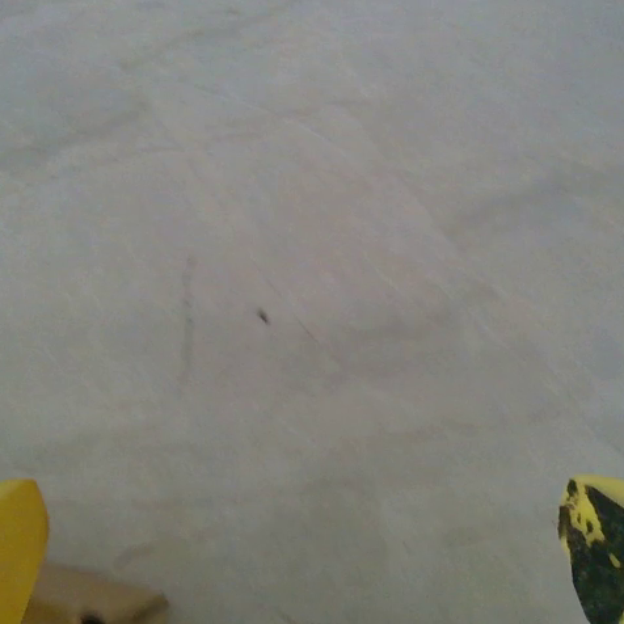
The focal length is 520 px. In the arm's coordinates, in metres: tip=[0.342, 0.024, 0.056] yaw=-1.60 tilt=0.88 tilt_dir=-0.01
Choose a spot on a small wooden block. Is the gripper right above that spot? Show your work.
Small wooden block: pixel (70, 597)
Spot straight below the gripper: (305, 516)
Offset right in the picture ~ -0.058 m
Offset up in the picture ~ -0.019 m
Picture right, in the arm's axes = (cos(yaw), sin(yaw)) = (cos(-1.60), sin(-1.60)) = (-0.029, -1.000)
Picture up, in the arm's axes = (-sin(yaw), cos(yaw)) = (1.000, -0.029)
Move = offset right * picture right + offset up * picture up = -0.058 * (-0.029, -1.000) + (-0.019) * (1.000, -0.029) = (-0.017, 0.059) m
Goal = tip + move = (0.342, 0.024) + (-0.017, 0.059) = (0.325, 0.083) m
Length of the move = sqrt((-0.017)**2 + 0.059**2) = 0.061 m
Lined up (within 0.02 m)? 0.061 >= 0.02, so no
